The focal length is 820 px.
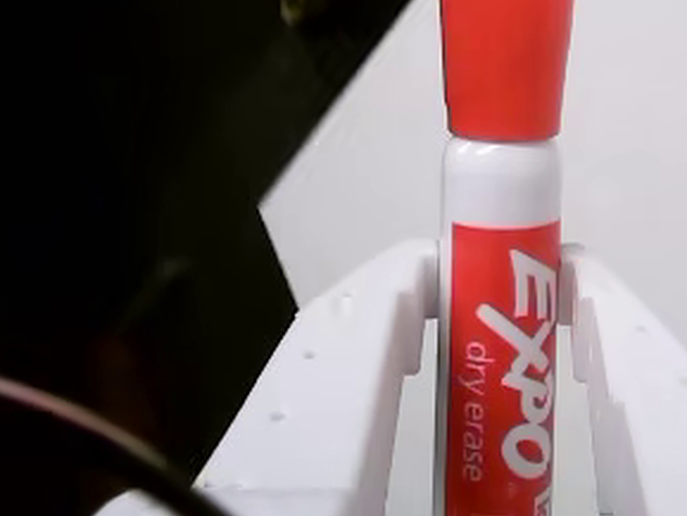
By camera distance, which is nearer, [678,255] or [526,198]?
[526,198]

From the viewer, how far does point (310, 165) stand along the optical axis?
0.474m

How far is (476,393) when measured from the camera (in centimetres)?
13.1

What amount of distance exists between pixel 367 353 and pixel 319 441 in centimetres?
1.8

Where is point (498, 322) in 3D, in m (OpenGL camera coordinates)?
(0.023, -0.010, -0.127)

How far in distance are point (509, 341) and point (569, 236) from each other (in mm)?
210

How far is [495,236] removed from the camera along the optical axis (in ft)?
0.404

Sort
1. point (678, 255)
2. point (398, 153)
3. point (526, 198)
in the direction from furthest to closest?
1. point (398, 153)
2. point (678, 255)
3. point (526, 198)

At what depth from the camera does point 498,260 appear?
12.4 cm

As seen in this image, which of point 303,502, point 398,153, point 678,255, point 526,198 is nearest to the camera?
point 303,502

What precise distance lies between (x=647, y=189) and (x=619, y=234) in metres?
0.021

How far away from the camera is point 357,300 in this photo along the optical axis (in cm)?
12.2

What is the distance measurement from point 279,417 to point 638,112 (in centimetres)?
24.4

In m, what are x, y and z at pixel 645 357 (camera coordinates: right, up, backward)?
(0.038, -0.013, -0.103)

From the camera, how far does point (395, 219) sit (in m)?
0.412

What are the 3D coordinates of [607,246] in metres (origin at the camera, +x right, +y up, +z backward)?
(0.101, 0.003, -0.310)

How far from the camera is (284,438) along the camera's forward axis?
0.308 feet

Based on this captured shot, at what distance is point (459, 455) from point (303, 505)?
58 mm

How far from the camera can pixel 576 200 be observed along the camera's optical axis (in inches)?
12.69

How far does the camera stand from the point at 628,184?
30.3cm

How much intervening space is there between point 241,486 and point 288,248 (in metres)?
0.403

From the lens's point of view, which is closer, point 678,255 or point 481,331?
point 481,331
